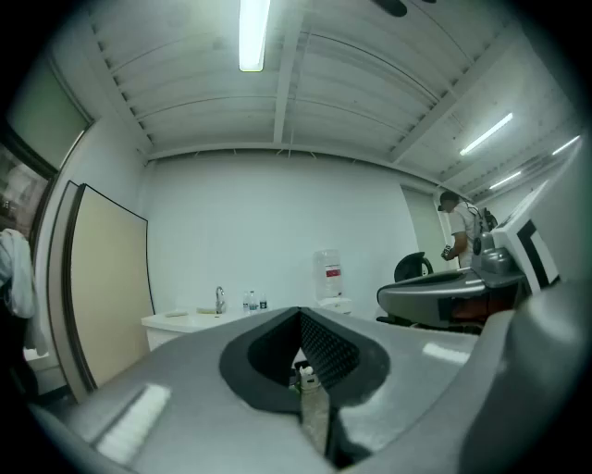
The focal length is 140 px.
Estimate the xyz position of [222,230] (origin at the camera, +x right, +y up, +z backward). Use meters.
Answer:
(-0.782, 0.085, -1.353)

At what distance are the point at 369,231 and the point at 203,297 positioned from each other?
1999 mm

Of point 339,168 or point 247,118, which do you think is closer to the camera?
point 247,118

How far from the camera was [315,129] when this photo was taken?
4.898 ft

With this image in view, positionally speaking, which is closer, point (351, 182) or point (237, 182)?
point (237, 182)

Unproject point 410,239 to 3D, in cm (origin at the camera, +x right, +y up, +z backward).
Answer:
(165.7, -1.6, -173.0)

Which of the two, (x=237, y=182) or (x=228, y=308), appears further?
(x=237, y=182)

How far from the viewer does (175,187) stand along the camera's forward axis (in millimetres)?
1365

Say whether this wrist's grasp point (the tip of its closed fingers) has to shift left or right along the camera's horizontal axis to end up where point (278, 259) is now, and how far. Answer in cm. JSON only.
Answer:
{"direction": "left", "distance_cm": 19.4}

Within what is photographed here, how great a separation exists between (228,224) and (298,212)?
769mm

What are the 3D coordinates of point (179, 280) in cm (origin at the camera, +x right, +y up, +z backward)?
(-120.8, -44.1, -115.4)

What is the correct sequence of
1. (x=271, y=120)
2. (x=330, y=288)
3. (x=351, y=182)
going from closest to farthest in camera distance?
1. (x=330, y=288)
2. (x=271, y=120)
3. (x=351, y=182)

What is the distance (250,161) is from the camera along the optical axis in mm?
1605

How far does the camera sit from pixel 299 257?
141.2 cm

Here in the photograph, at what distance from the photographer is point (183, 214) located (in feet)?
4.32

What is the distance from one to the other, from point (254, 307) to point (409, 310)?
47.98 inches

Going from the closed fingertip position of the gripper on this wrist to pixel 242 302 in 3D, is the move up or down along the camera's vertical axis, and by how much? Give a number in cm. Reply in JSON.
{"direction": "down", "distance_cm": 56.2}

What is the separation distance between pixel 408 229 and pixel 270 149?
2295mm

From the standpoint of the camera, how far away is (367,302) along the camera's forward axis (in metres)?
1.41

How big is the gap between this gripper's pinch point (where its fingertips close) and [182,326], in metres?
1.09

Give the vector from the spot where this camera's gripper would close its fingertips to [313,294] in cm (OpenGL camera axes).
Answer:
(14.9, -51.8, -123.4)

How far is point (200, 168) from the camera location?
1480 millimetres

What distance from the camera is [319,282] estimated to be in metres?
1.25

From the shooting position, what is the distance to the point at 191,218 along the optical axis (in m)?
1.32

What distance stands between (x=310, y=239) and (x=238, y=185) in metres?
1.04

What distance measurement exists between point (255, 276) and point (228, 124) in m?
1.81

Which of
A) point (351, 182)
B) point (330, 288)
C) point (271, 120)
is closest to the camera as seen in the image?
point (330, 288)
